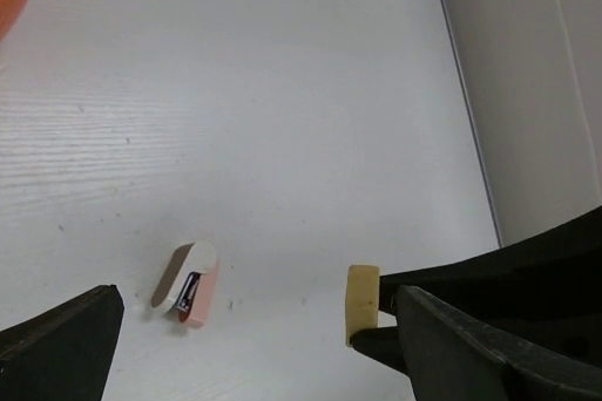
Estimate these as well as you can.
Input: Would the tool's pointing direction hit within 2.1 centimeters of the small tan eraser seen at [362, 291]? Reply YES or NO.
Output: NO
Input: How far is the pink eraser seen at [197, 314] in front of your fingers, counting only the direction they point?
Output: 10.3 centimeters
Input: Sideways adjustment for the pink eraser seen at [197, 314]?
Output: Left 5.5 centimeters
